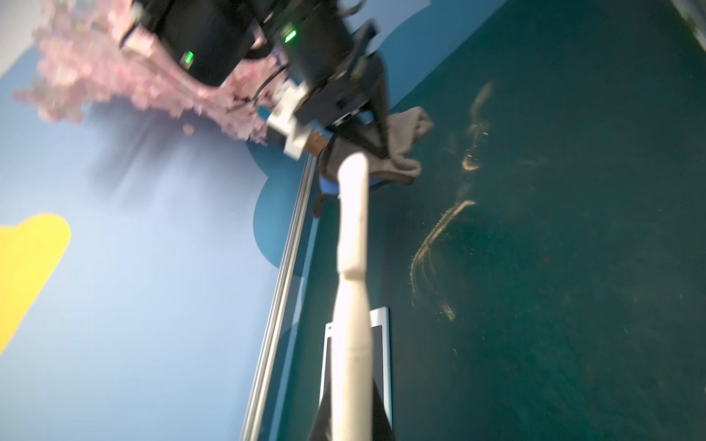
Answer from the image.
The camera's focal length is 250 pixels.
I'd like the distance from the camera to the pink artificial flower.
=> approx. 341 millimeters
